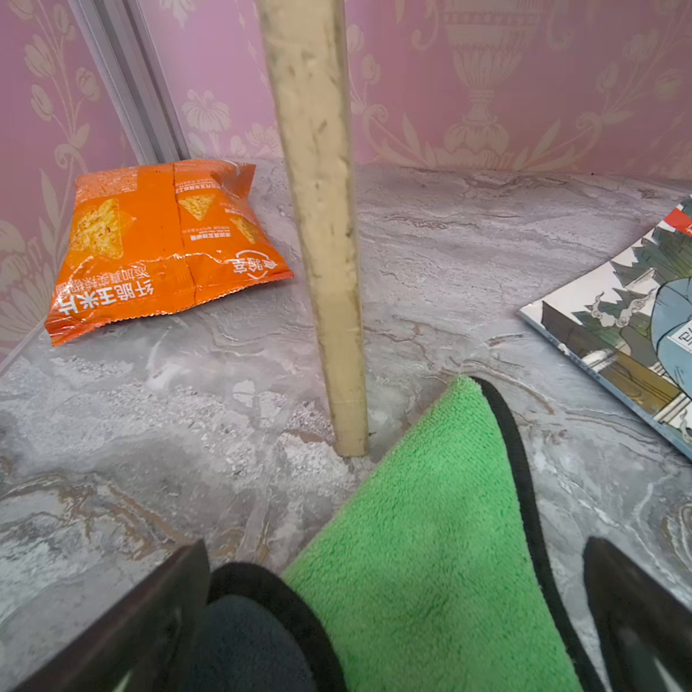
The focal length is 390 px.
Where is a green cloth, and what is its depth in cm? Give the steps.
Location: (413, 578)
Opposite edges: (305, 600), (524, 532)
Span in pixels = √((524 - 305)² + (600 - 532)²) = 229 px
Actual span ≈ 8.2 cm
Distance from the camera = focal length · actual span / span in pixels = 390 · 8.2 / 229 = 14.0 cm
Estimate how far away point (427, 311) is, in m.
0.24
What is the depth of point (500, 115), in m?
0.38
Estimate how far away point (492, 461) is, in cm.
15.5
